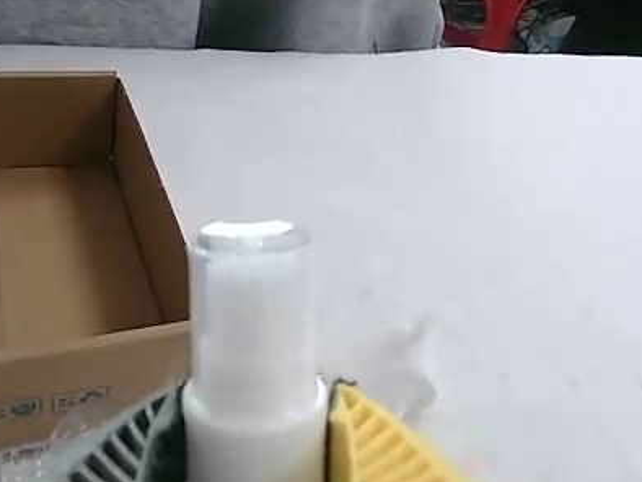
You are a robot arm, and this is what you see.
- Does the camera see the point at 620,300 from a shorter distance than the point at 214,456? Answer yes or no.
- No.
- Tell me: the point at 579,7 or the point at 100,341, which is nearer the camera?
- The point at 100,341.
- Identify whichever of the point at 259,376 and the point at 338,230 lies farther from the camera.
- The point at 338,230.
